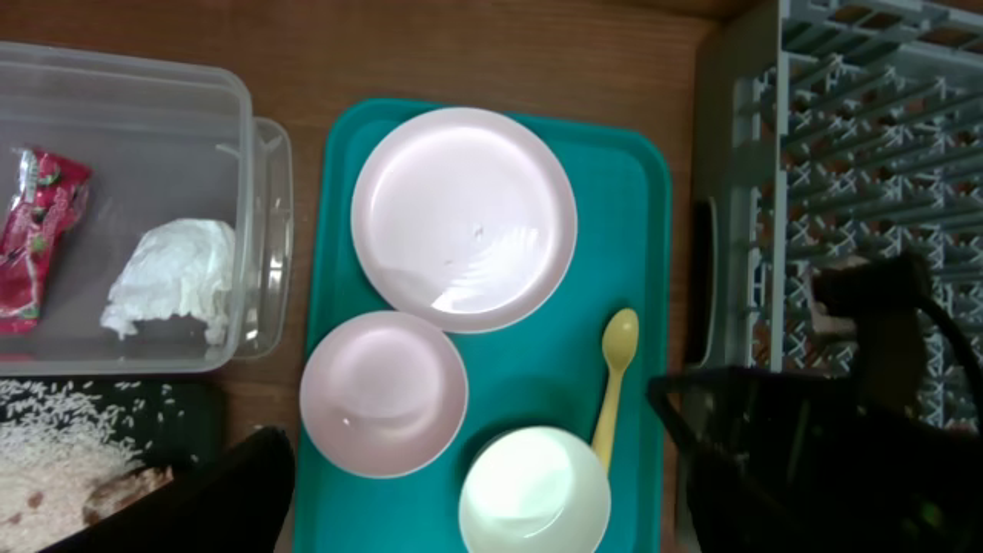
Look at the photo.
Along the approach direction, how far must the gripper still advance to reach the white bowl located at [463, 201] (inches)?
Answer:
13.5 in
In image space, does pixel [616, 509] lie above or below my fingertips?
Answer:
below
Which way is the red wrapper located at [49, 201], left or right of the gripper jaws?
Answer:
left
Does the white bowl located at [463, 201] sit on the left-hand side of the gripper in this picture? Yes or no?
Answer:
yes
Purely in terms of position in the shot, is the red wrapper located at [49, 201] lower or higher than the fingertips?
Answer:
higher
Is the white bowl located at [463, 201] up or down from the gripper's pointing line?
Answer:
down
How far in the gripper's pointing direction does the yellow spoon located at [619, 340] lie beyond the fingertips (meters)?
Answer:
0.300 m
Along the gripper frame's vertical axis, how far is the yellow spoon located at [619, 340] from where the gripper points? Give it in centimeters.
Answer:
down: 17.0 cm
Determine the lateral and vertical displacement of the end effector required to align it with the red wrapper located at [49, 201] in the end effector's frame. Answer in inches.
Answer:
left: 11.4 in and down: 1.0 in
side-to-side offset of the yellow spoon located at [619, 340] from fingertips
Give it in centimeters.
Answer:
right: 11.1 cm
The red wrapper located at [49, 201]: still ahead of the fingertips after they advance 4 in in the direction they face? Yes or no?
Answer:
yes
